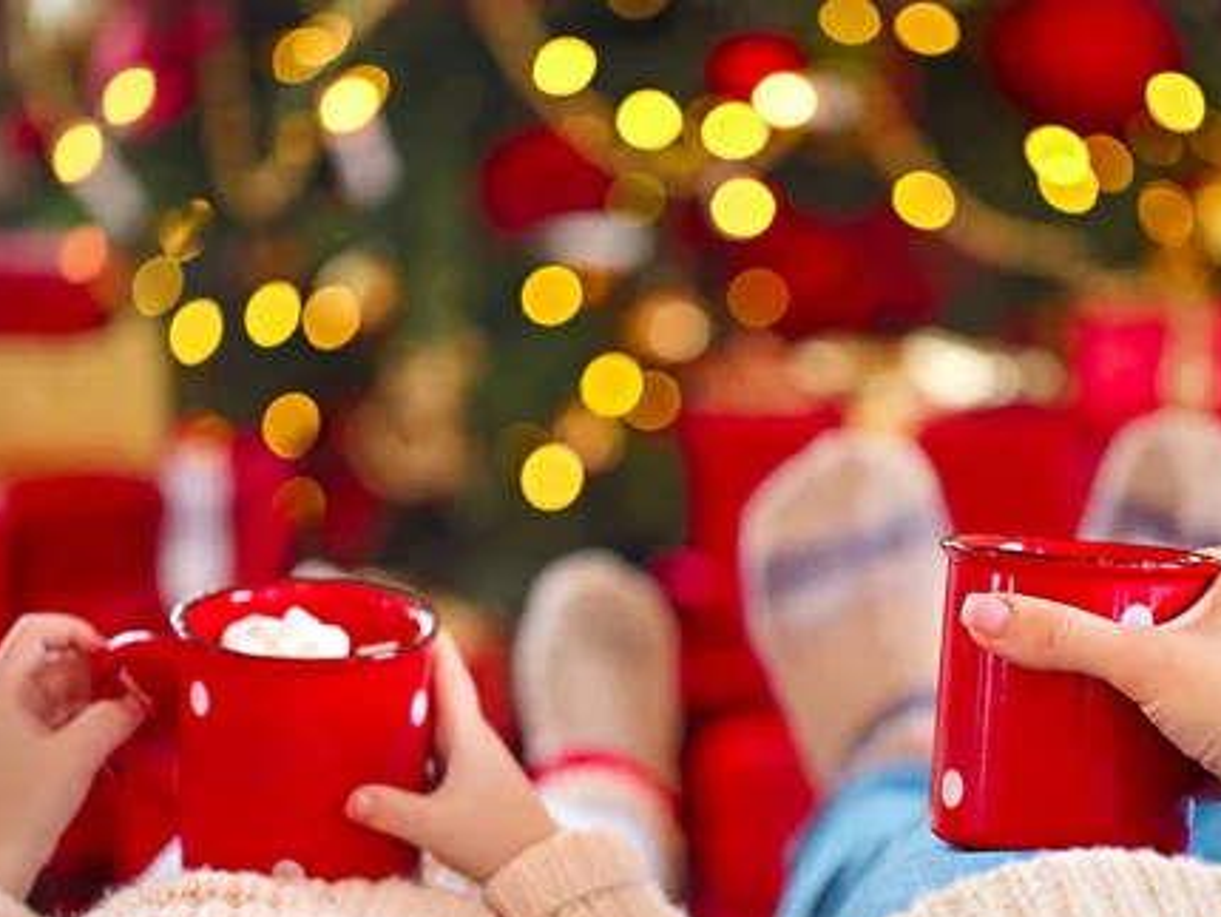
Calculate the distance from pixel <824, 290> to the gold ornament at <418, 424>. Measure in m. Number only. 0.36
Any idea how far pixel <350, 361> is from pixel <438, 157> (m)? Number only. 0.28
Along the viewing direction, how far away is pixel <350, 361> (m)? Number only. 2.25
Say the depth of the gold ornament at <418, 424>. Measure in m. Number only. 2.22
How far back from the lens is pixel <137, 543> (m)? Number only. 1.80
